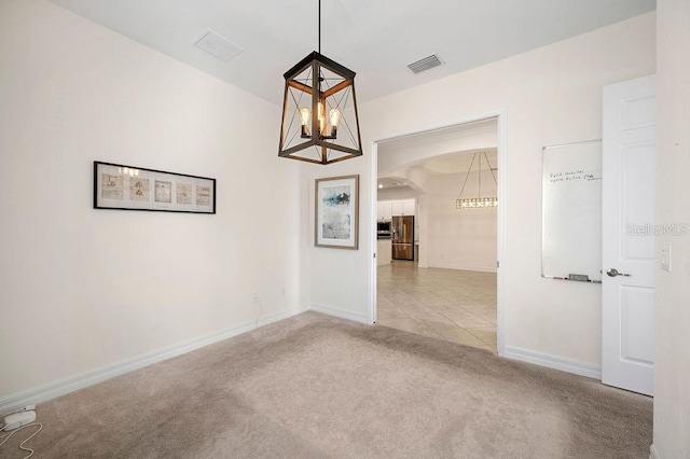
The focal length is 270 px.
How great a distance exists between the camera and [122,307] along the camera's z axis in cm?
249

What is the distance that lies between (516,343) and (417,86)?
3.12 metres

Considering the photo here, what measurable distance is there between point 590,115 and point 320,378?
3.35 metres

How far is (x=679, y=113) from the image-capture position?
48.6 inches

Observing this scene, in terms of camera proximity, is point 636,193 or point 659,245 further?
point 636,193

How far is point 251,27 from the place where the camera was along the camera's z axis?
2418 mm

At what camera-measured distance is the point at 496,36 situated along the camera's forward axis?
251 cm

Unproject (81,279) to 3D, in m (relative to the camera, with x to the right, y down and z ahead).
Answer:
(-2.19, 0.42, 2.27)

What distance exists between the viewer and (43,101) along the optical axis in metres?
2.11

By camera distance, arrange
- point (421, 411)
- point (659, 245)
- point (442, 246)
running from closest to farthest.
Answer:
point (659, 245) → point (421, 411) → point (442, 246)

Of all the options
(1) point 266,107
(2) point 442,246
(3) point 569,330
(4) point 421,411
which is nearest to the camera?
(4) point 421,411

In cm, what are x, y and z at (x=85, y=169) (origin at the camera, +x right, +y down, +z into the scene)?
(-220, -51, 231)

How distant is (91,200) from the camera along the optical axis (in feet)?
7.66

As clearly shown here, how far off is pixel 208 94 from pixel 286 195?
1580mm

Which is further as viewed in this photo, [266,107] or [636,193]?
[266,107]

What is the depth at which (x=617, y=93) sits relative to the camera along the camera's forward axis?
7.33 feet

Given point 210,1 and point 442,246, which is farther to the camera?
point 442,246

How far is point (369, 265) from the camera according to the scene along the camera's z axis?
3.76m

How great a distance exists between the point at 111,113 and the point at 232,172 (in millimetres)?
1223

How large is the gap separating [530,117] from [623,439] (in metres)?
2.63

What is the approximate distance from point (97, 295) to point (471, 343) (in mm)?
3773

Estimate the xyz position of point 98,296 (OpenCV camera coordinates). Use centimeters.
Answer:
(-213, 58, 235)

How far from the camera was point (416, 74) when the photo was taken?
124 inches
